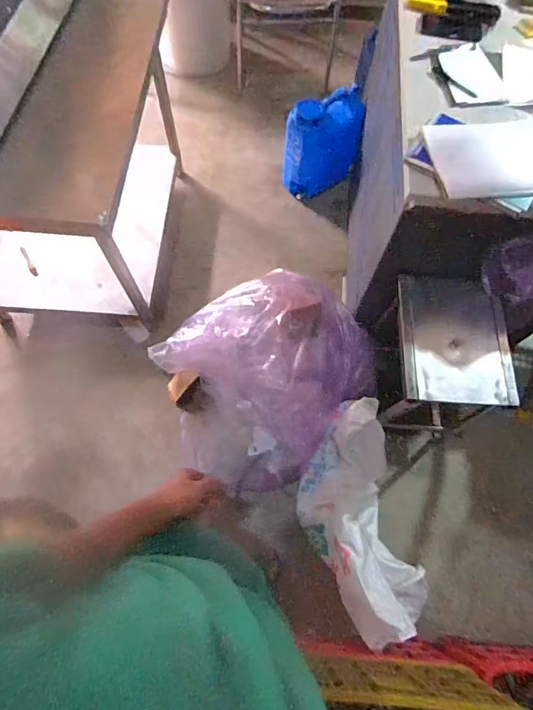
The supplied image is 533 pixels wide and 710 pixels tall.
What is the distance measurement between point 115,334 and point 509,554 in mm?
1728

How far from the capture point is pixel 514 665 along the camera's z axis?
119.9 cm

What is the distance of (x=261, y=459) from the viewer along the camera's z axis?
139.2cm

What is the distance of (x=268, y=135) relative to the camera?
2378 mm

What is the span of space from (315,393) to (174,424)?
57.4 cm

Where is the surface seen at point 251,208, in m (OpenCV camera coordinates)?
(-0.074, -0.719, 2.021)

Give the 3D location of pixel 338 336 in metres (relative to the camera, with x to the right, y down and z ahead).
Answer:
(0.255, -0.067, 1.463)

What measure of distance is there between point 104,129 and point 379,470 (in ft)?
4.451

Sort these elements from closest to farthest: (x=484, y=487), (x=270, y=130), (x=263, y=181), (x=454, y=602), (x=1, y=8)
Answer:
(x=1, y=8) → (x=454, y=602) → (x=484, y=487) → (x=263, y=181) → (x=270, y=130)

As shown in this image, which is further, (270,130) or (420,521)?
(270,130)

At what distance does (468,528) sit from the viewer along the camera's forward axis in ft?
4.973

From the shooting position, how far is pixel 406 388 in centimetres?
108.5

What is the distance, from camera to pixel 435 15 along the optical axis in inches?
48.42

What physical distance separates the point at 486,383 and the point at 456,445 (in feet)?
1.948

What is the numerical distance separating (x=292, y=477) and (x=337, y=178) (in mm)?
1395

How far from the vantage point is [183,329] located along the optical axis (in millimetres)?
1450

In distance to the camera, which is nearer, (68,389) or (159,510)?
(159,510)

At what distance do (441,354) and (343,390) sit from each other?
39.3 cm

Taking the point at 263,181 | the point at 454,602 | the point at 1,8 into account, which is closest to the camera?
the point at 1,8

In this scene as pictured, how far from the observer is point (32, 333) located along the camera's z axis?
5.940 feet

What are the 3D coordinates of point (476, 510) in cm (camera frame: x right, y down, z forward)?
(78.4, 58.1, 153.5)

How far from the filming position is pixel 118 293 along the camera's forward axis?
172.4 cm

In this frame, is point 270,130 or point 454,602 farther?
point 270,130
